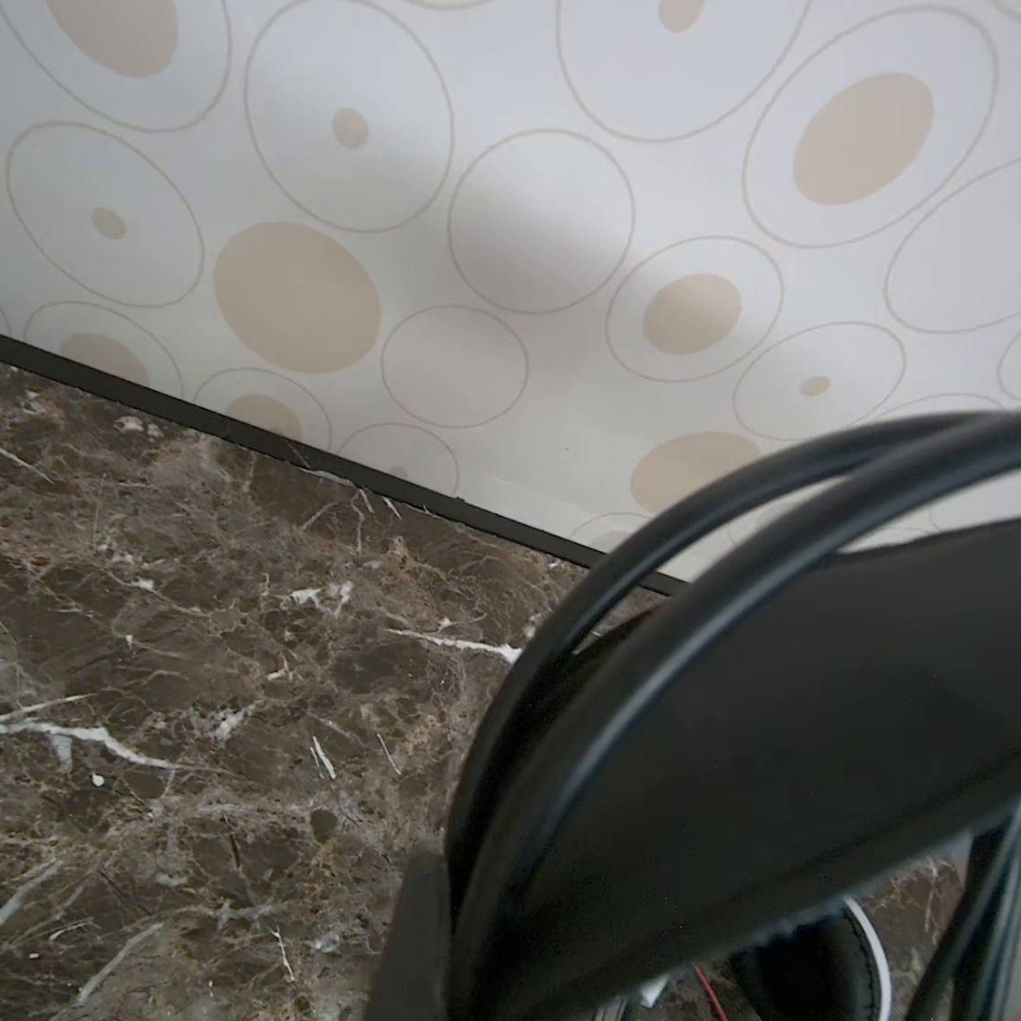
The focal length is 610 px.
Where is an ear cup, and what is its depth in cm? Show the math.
Position in the image: (815, 980)
Endpoints: (762, 1019), (886, 961)
Span in the image = √((886 − 762)² + (1019 − 961)²) = 137 px
True span ≈ 8.7 cm
Depth = focal length × true span ÷ span in the image = 610 × 8.7 ÷ 137 = 38.7 cm
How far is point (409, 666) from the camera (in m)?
0.42
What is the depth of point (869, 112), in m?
0.28
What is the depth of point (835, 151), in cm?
29.8
